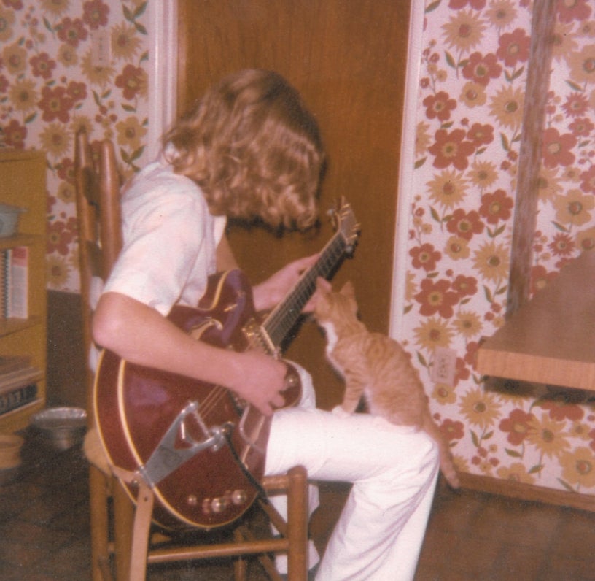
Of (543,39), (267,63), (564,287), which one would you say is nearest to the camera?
(564,287)

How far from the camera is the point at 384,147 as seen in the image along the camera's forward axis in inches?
86.0

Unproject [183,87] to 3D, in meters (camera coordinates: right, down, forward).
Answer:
(-0.41, -0.72, 2.43)

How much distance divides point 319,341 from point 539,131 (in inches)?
39.1

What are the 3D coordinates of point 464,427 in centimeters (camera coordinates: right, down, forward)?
(54, 45, 222)

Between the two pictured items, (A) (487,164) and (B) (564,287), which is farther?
(A) (487,164)

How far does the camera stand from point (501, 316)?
6.90 ft

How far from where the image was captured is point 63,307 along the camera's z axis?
2.69 metres

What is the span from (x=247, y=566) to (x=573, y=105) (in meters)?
1.55

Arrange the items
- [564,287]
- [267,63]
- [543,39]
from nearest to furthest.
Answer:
[564,287]
[543,39]
[267,63]

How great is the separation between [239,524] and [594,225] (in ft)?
4.26

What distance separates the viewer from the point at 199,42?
7.79ft

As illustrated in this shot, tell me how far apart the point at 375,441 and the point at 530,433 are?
3.53 feet

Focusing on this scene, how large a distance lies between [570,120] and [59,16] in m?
1.81

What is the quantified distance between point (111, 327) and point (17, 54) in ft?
6.46

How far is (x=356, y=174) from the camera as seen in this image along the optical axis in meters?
2.24

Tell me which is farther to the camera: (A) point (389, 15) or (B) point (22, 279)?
(B) point (22, 279)

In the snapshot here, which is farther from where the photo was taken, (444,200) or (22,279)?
(22,279)

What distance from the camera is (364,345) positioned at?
4.89ft

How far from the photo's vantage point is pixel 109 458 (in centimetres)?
109

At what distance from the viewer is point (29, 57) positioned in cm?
255

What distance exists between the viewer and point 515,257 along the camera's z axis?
195cm

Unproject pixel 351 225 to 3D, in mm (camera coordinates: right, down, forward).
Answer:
(148, -176, 1860)
